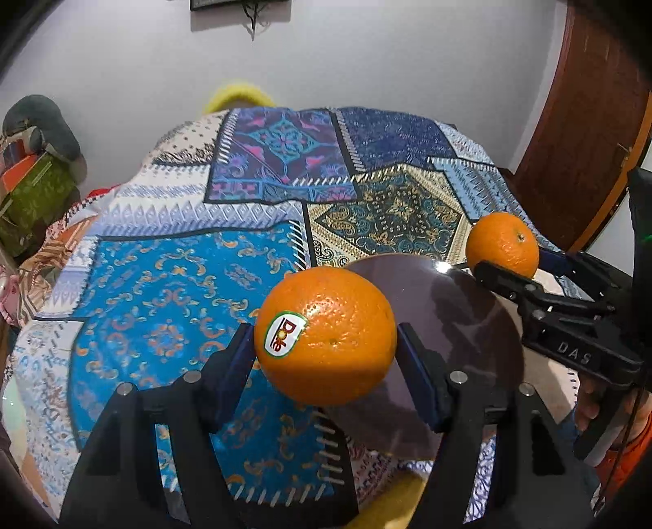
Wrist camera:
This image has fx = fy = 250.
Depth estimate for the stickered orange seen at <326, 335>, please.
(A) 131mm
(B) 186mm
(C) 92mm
C
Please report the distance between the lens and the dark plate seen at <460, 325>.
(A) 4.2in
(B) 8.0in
B
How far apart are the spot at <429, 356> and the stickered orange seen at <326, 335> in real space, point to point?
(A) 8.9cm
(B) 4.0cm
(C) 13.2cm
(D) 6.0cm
B
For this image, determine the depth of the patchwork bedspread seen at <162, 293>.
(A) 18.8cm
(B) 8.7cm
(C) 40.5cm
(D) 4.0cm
A
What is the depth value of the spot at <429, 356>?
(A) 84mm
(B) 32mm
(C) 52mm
A
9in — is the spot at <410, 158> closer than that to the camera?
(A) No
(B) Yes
A
